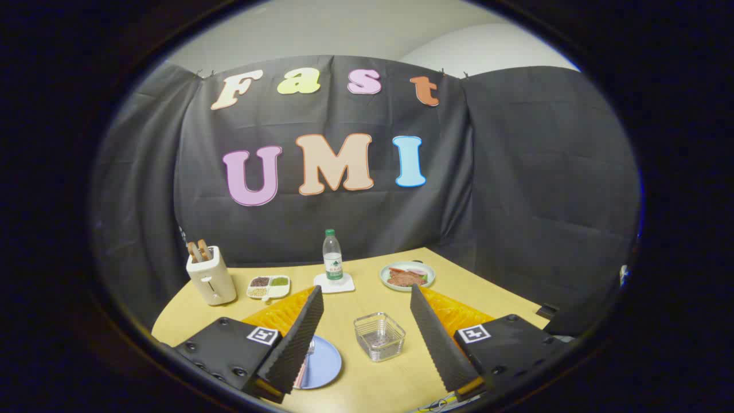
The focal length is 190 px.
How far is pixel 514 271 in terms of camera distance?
2.218 feet

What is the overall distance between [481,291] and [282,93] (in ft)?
4.12

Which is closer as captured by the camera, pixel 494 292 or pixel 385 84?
pixel 494 292

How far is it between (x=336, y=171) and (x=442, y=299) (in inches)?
30.68

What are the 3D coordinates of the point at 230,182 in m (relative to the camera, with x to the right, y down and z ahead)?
(-0.643, -0.166, 0.680)

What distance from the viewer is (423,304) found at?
0.10 m

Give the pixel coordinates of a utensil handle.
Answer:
(310,346)

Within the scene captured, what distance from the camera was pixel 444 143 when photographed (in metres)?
0.89

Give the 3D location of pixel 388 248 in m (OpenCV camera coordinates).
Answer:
(0.089, 0.199, 0.926)

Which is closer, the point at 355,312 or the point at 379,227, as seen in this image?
the point at 355,312

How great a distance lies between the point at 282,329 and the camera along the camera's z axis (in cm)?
7.2

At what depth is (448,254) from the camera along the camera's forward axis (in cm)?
102.5

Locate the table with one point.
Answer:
(395, 378)

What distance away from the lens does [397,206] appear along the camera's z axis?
0.91m

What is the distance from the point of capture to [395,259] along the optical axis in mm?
809

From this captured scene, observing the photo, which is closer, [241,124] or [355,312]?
[355,312]

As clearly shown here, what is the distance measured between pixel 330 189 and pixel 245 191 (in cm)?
39.9

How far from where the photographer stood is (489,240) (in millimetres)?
849

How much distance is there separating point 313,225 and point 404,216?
44.0cm
